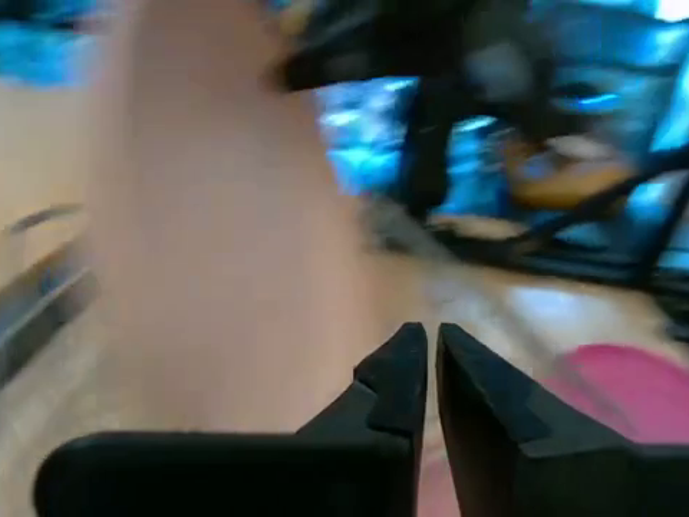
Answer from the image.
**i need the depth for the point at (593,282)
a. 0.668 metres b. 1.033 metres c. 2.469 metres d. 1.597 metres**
a

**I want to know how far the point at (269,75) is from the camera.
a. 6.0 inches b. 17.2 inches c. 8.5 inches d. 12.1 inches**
c

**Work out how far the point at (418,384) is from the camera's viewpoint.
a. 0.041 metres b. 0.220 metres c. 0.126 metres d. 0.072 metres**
d

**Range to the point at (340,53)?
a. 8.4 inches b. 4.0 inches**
a

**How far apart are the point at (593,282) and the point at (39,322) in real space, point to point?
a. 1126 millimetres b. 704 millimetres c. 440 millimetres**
b

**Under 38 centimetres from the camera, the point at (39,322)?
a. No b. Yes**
a

